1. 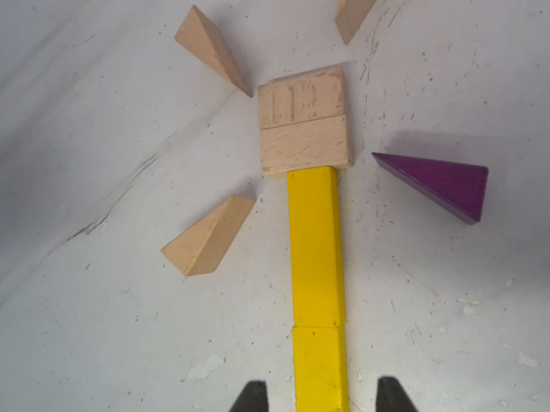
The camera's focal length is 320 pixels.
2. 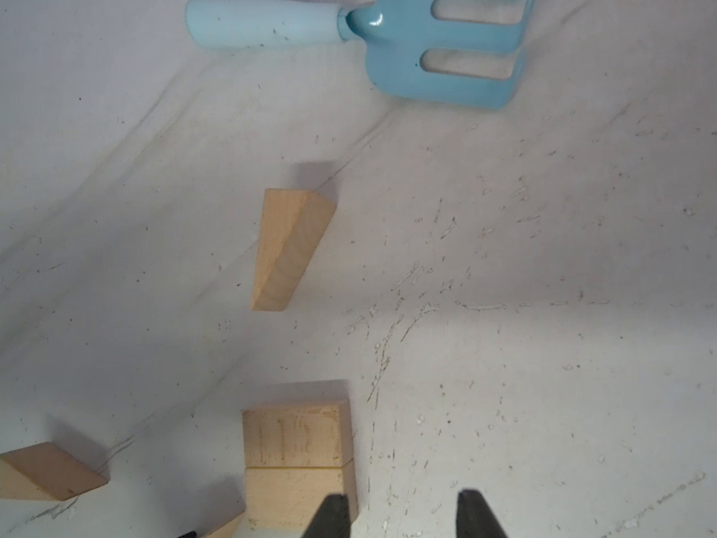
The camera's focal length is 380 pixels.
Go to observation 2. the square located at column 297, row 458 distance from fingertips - 13 centimeters.
